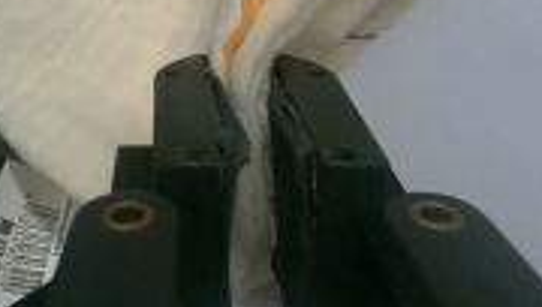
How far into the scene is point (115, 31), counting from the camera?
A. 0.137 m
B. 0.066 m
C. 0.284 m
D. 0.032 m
A. 0.137 m
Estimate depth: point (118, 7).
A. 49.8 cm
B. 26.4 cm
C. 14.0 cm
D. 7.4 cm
C. 14.0 cm
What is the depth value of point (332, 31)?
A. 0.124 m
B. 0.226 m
A. 0.124 m
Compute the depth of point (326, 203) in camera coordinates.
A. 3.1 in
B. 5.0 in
A. 3.1 in
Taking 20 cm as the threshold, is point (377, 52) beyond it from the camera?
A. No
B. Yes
B. Yes
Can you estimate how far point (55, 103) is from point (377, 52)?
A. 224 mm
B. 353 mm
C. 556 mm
A. 224 mm
